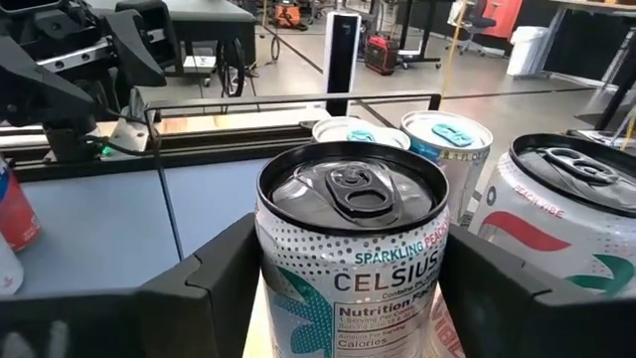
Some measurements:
Camera distance of the peach can at (566,219) (meters)? Answer in a sentence.
The peach can at (566,219) is at a depth of 0.10 m.
Camera distance of the spot at (338,197) (meters)? Answer in a sentence.
The spot at (338,197) is at a depth of 0.09 m.
Camera distance of the spot at (538,77) (meters)? Answer in a sentence.
The spot at (538,77) is at a depth of 4.43 m.
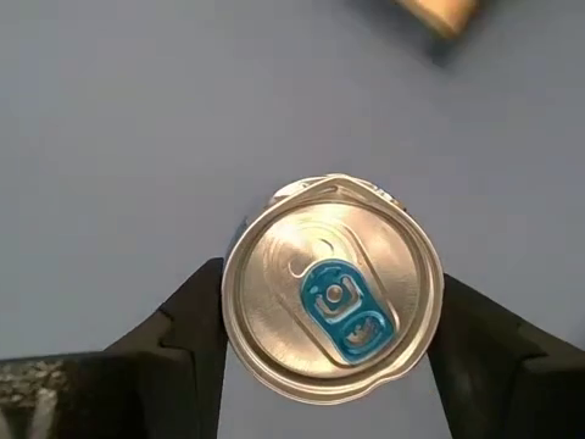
Camera distance of the spot at (185,411) (meters)? Answer in a sentence.
The spot at (185,411) is at a depth of 0.06 m.
Camera distance of the blue-and-silver can at (332,304) (meters)? Answer in a sentence.
The blue-and-silver can at (332,304) is at a depth of 0.09 m.
Camera distance of the spot at (232,94) (meters)? Answer in a sentence.
The spot at (232,94) is at a depth of 0.28 m.
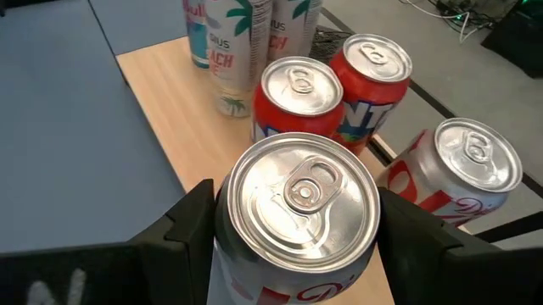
Camera distance of the silver-topped can at (475,161) (meters)? Answer in a sentence.
The silver-topped can at (475,161) is at a depth of 0.17 m.
Camera distance of the spot at (226,245) (meters)? Answer in a sentence.
The spot at (226,245) is at a depth of 0.09 m.
Camera distance of the spot at (451,230) (meters)? Answer in a sentence.
The spot at (451,230) is at a depth of 0.07 m.
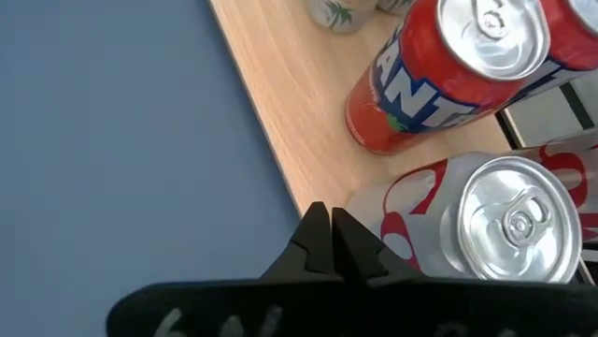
Camera distance of the white-and-red can at (486,220) (meters)? Answer in a sentence.
The white-and-red can at (486,220) is at a depth of 0.12 m.
Camera distance of the spot at (177,195) (meters)? Answer in a sentence.
The spot at (177,195) is at a depth of 0.25 m.
Camera distance of the spot at (395,55) (meters)? Answer in a sentence.
The spot at (395,55) is at a depth of 0.15 m.
